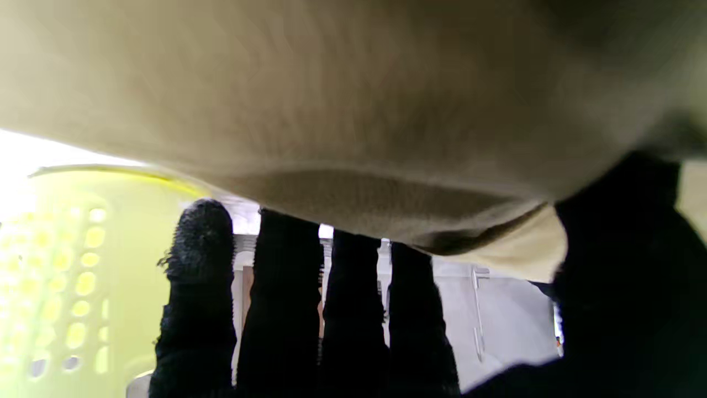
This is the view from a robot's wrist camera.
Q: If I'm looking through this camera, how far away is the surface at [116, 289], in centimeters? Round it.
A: 22 cm.
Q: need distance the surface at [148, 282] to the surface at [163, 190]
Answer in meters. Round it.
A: 0.08 m.
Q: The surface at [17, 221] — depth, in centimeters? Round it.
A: 23 cm.
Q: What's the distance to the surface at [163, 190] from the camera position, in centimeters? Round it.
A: 27 cm.
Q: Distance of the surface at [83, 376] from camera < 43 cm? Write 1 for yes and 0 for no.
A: 1
